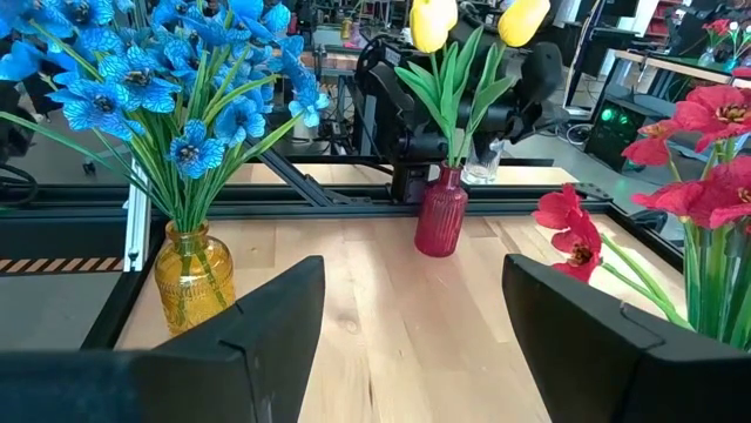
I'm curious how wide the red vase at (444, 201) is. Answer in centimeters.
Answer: 5.5
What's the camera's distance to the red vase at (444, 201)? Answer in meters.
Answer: 0.488
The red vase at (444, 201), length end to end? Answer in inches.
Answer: 4.8
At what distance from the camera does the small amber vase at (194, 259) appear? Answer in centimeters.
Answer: 32.7
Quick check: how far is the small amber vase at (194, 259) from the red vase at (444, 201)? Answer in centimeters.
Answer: 29.7
